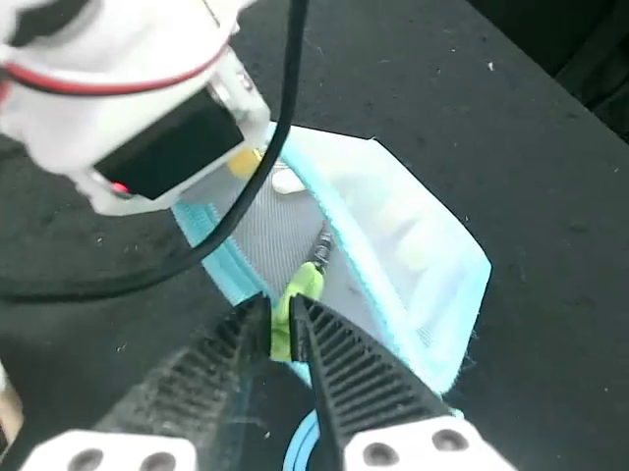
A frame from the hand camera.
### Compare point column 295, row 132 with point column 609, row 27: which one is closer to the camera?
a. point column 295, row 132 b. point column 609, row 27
a. point column 295, row 132

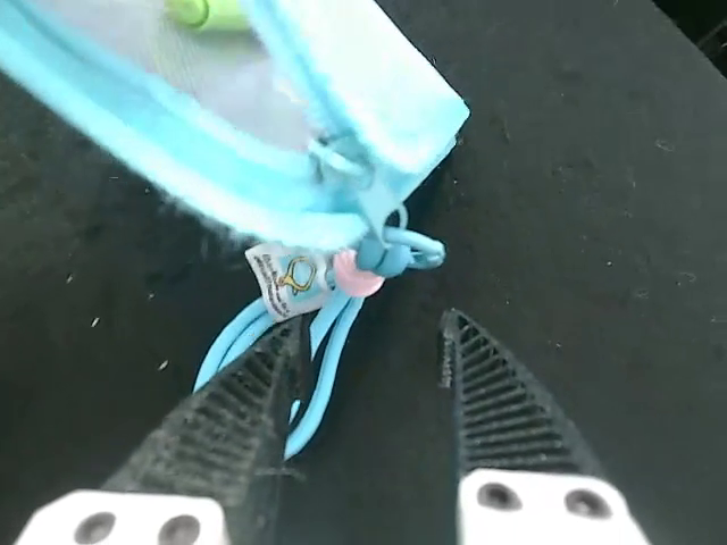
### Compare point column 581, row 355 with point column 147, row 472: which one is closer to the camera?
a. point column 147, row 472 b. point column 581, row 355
a. point column 147, row 472

